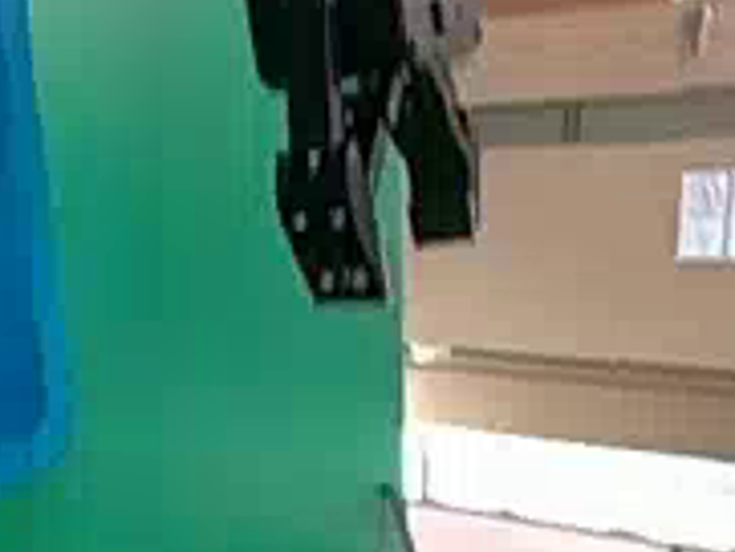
<question>In the actual world, the point at (399, 440) is how far from the point at (578, 549)? Answer in a sentence.</question>
<answer>The real-world distance between the point at (399, 440) and the point at (578, 549) is approximately 22.4 inches.</answer>
<question>Need to know the nearer one: the point at (578, 549) or the point at (399, 440). Answer in a sentence.</question>
<answer>From the camera's viewpoint, the closer of the point at (578, 549) and the point at (399, 440) is the point at (399, 440).</answer>
<question>How much distance separates the camera from the point at (643, 103)? Answer in a sentence.</question>
<answer>The distance between the lens and the point at (643, 103) is 100.2 inches.</answer>
<question>Measure the point at (164, 541) to the point at (391, 6), straight line. Answer in a sentence.</question>
<answer>The distance of the point at (164, 541) from the point at (391, 6) is about 19.1 inches.</answer>
<question>In this picture, how far from the camera is the point at (164, 541)? Answer in a sentence.</question>
<answer>The point at (164, 541) lies at roughly 25.2 inches from the camera.</answer>
<question>How far does the point at (607, 322) sit from the point at (127, 115)? Answer in a sentence.</question>
<answer>The vector from the point at (127, 115) to the point at (607, 322) has a length of 81.5 inches.</answer>
<question>the point at (607, 322) further than 200 inches from cam
Write 1 for yes and 0 for no.</question>
<answer>0</answer>
